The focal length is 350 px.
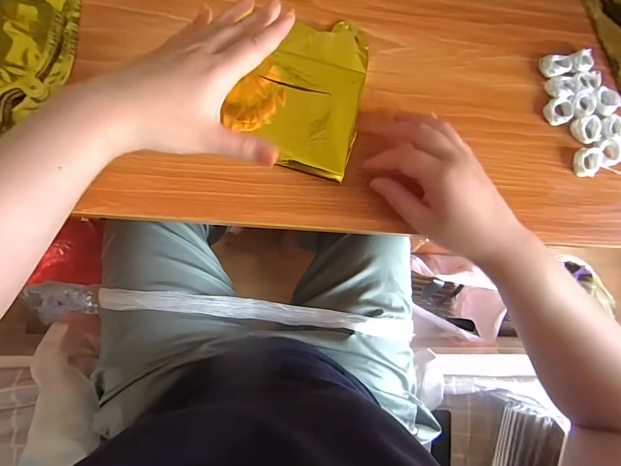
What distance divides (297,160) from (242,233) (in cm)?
72.8

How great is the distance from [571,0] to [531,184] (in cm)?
21.7

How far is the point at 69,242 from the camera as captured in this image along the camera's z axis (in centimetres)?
53.4

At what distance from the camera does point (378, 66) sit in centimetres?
35.7

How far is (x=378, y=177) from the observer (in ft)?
1.04

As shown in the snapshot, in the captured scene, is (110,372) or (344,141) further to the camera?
(110,372)

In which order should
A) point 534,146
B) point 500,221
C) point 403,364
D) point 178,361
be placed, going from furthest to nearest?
point 403,364, point 178,361, point 534,146, point 500,221

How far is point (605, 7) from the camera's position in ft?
1.35

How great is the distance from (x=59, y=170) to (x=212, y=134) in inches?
3.96

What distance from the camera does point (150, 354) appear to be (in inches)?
19.47

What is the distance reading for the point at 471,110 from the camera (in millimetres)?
373

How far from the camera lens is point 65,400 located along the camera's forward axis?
0.51m

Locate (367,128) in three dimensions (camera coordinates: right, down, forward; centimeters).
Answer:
(5.5, -10.2, 33.7)

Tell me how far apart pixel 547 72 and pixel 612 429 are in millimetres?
354

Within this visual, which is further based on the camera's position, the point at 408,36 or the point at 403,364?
the point at 403,364

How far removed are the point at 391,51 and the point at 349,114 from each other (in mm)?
92

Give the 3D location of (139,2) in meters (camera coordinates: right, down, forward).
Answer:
(-0.162, -0.220, 0.329)

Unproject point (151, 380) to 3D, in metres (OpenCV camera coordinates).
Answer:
(-0.212, 0.196, 0.462)

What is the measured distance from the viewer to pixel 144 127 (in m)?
0.24

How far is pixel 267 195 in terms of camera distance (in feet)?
1.07

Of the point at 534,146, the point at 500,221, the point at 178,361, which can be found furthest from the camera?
the point at 178,361

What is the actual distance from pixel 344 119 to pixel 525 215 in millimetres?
235
